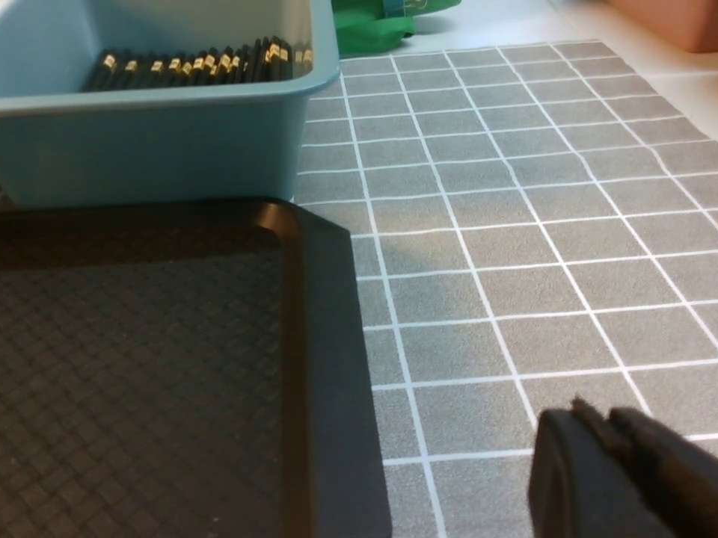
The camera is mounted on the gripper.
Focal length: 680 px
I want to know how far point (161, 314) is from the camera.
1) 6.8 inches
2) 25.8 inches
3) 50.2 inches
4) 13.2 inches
4)
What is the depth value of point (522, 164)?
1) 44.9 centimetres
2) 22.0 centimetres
1)
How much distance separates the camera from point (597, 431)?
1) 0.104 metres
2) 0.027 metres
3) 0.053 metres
1)
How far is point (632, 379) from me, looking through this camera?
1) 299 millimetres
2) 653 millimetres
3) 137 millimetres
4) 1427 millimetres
1)
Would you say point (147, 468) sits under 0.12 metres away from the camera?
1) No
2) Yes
1)
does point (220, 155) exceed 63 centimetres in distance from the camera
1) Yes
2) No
2)
